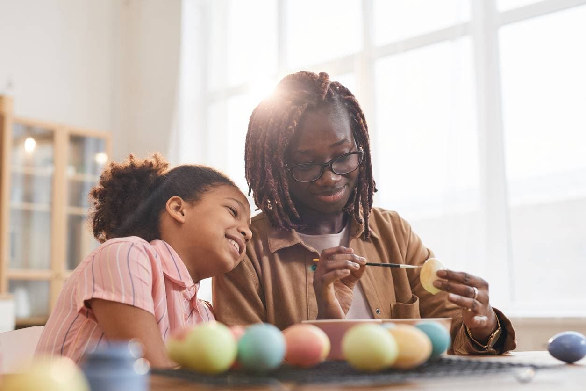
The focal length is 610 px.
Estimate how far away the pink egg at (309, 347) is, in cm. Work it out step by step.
Endpoints: (286, 345), (330, 345)
True size ≈ 5.0 cm
Size in the image = 330 - 286 = 44 px
Depth = focal length × true size / size in the image = 610 × 5.0 / 44 = 69.3 cm
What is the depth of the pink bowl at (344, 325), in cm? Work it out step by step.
Endpoints: (310, 324), (449, 318)
True size ≈ 18.5 cm
Size in the image = √((449 - 310)² + (324 - 318)²) = 139 px
Depth = focal length × true size / size in the image = 610 × 18.5 / 139 = 81.2 cm
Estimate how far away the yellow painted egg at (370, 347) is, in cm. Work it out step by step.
Endpoints: (341, 347), (398, 347)
True size ≈ 6.0 cm
Size in the image = 398 - 341 = 57 px
Depth = focal length × true size / size in the image = 610 × 6.0 / 57 = 64.2 cm
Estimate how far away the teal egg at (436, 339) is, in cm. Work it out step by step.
Endpoints: (423, 321), (440, 357)
True size ≈ 5.0 cm
Size in the image = √((440 - 423)² + (357 - 321)²) = 40 px
Depth = focal length × true size / size in the image = 610 × 5.0 / 40 = 76.2 cm
